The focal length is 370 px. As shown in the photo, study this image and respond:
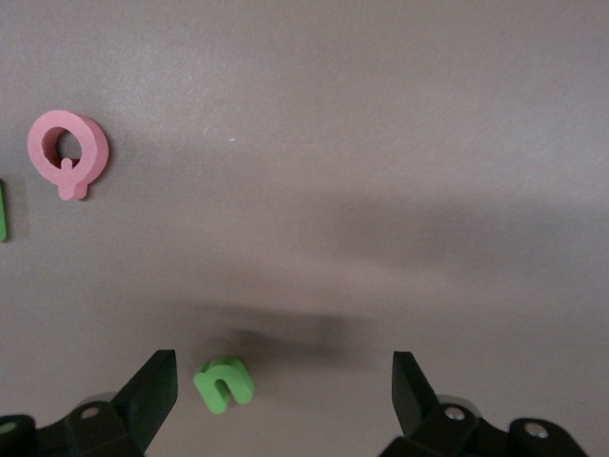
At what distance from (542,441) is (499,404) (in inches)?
4.08

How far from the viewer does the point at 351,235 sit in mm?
170

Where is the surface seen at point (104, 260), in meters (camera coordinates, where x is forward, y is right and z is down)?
(0.179, -0.099, 0.014)

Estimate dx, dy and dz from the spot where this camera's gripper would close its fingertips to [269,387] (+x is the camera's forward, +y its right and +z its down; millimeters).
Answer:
(23, -9, 17)

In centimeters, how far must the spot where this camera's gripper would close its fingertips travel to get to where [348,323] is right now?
3.8

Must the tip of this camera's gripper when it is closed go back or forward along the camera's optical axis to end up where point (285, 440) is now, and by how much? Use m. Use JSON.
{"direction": "forward", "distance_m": 0.028}

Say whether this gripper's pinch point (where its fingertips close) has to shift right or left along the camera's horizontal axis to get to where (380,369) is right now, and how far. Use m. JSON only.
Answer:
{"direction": "right", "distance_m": 0.046}

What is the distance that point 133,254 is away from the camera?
0.582 ft

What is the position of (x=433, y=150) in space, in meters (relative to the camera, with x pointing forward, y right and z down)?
(0.161, 0.055, -0.036)

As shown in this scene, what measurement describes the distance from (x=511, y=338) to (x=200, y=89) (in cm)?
18.4

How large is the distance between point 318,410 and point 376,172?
0.123 m

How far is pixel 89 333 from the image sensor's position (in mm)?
187

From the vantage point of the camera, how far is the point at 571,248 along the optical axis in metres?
0.166

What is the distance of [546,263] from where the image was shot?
0.550 ft

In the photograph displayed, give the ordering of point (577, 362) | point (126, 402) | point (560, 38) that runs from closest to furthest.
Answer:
point (126, 402)
point (560, 38)
point (577, 362)

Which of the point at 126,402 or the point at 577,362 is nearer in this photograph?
the point at 126,402

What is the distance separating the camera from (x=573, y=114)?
155 millimetres

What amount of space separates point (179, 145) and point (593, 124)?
7.07 inches

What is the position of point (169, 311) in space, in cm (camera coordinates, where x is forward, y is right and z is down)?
(18.2, -6.8, 3.9)

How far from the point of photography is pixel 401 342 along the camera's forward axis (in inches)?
7.03

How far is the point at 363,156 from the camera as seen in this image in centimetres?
16.3

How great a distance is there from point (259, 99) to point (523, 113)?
11.4cm

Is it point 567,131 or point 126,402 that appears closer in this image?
point 126,402

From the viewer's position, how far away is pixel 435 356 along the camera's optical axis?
0.179 m

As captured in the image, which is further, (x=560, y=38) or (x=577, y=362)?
(x=577, y=362)

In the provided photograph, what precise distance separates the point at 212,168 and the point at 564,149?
0.507ft

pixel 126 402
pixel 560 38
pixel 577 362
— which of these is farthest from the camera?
pixel 577 362
